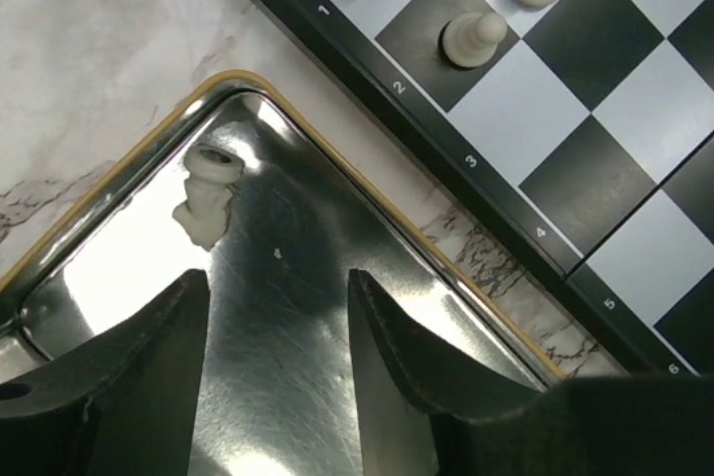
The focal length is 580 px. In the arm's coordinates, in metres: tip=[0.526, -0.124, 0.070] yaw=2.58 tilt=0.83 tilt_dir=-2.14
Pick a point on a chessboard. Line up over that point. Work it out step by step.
Chessboard: at (647, 142)
Spot straight below the gripper: (280, 261)
Offset right in the picture ≈ 0.115 m
Offset up in the picture ≈ 0.039 m
Picture right, in the arm's axes = (cos(yaw), sin(yaw)) = (cos(2.58), sin(2.58)) = (-0.846, 0.533)
Picture up, in the arm's axes = (-sin(yaw), cos(yaw)) = (-0.533, -0.846)
Move = offset right · picture right + offset up · picture up = 0.115 · (-0.846, 0.533) + 0.039 · (-0.533, -0.846) = (-0.118, 0.028) m
New position = tip + move = (0.526, -0.124) + (-0.118, 0.028) = (0.408, -0.096) m
Distance to move = √((-0.118)² + 0.028²) = 0.121 m
Already lined up (within 0.02 m)? 0.121 ≥ 0.02, so no
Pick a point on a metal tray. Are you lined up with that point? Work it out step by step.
Metal tray: at (317, 226)
Spot straight below the gripper: (280, 261)
Offset right in the picture ≈ 0.012 m
Offset up in the picture ≈ 0.012 m
Picture right, in the arm's axes = (cos(yaw), sin(yaw)) = (cos(2.58), sin(2.58)) = (-0.846, 0.533)
Picture up, in the arm's axes = (-sin(yaw), cos(yaw)) = (-0.533, -0.846)
Move = offset right · picture right + offset up · picture up = 0.012 · (-0.846, 0.533) + 0.012 · (-0.533, -0.846) = (-0.017, -0.004) m
New position = tip + move = (0.526, -0.124) + (-0.017, -0.004) = (0.509, -0.128) m
Distance to move = √((-0.017)² + (-0.004)²) = 0.017 m
Lined up (within 0.02 m)? 0.017 < 0.02, so yes
